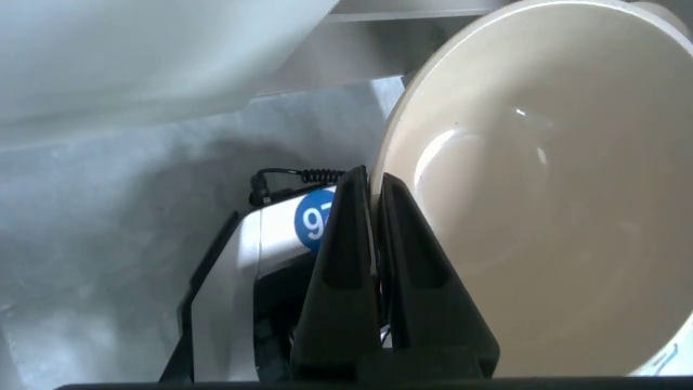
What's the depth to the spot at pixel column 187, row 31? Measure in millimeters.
about 263 millimeters
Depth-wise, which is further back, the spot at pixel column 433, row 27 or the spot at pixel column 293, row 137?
the spot at pixel column 293, row 137
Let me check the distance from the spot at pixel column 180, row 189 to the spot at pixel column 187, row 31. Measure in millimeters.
about 470 millimeters
